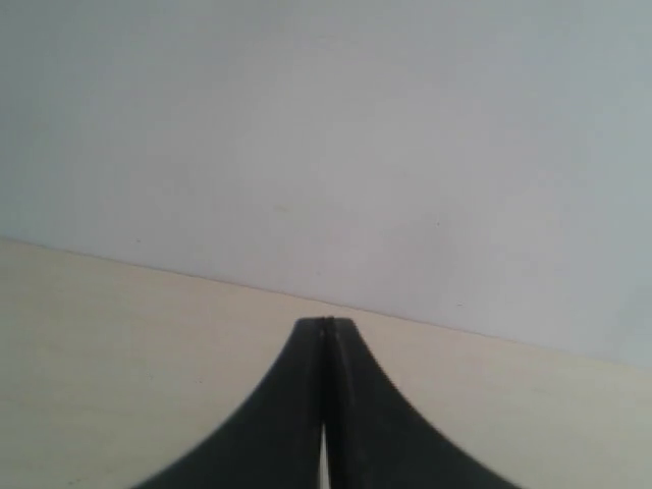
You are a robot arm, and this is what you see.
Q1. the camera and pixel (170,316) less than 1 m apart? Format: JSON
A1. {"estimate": true}

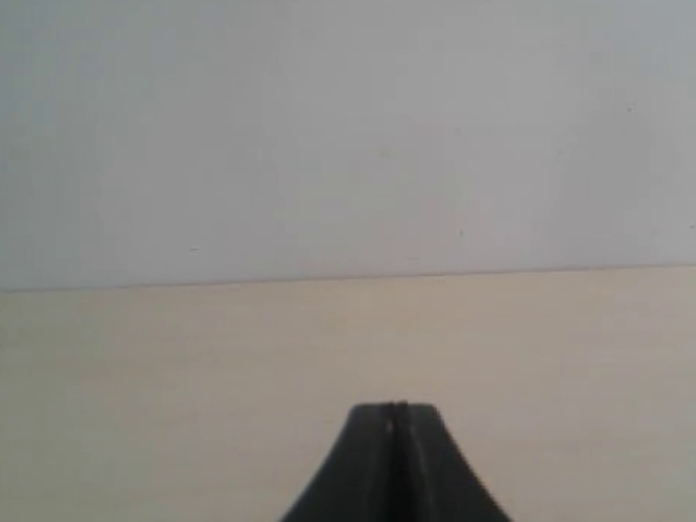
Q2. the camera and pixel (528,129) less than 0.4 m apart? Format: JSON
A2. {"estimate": false}

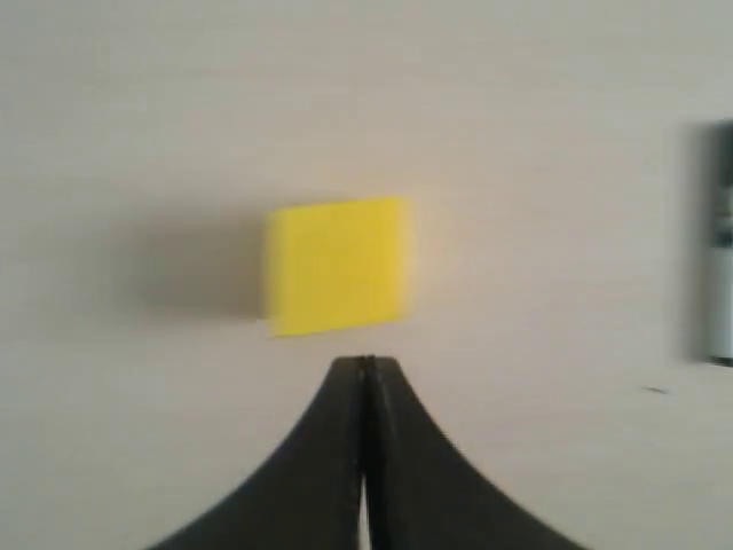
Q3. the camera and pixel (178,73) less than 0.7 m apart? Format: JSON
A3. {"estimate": true}

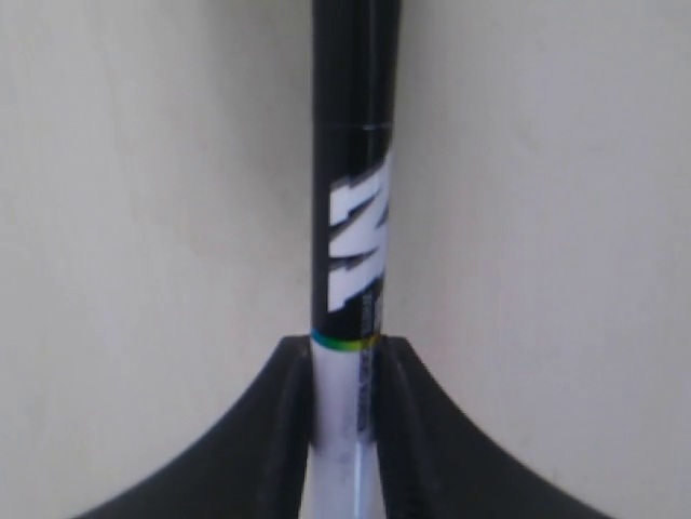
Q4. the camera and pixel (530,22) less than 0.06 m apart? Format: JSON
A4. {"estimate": false}

